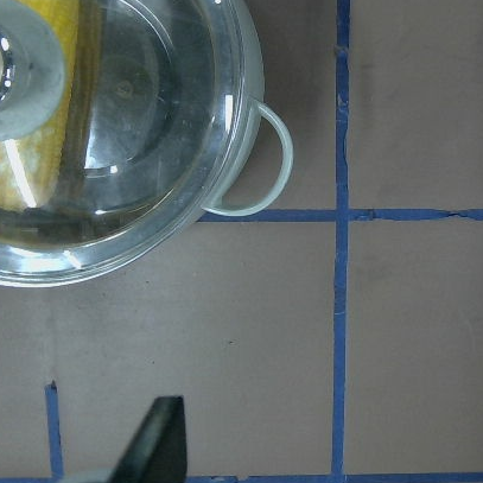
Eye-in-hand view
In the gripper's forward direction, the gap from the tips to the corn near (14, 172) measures 17 centimeters.
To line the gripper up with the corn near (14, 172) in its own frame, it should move 19 centimeters to the left and 6 centimeters up.
